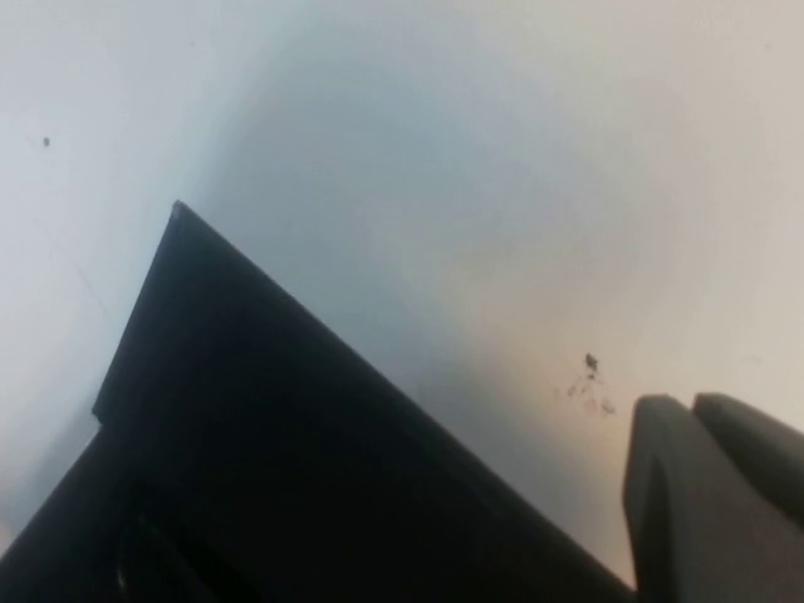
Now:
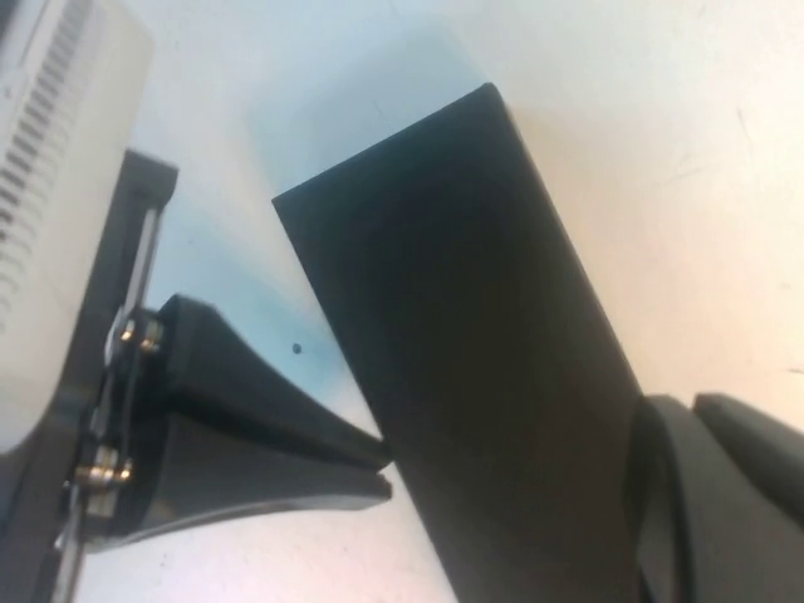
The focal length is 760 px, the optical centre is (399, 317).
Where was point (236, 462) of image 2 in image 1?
out of view
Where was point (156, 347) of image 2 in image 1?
out of view
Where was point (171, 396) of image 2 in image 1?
out of view
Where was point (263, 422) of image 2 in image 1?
out of view
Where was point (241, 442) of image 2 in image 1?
out of view
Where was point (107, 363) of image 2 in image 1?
out of view
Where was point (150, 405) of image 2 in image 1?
moved
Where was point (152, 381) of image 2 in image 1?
out of view
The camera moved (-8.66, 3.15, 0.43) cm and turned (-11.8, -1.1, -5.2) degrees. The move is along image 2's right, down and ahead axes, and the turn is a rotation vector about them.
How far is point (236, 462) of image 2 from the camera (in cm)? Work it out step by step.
Same point in image 1: out of view, so can't triangulate
Depth by eye ≈ 18.6 cm
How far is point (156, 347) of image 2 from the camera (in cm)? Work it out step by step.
Same point in image 1: out of view, so can't triangulate
Depth by eye ≈ 19.0 cm
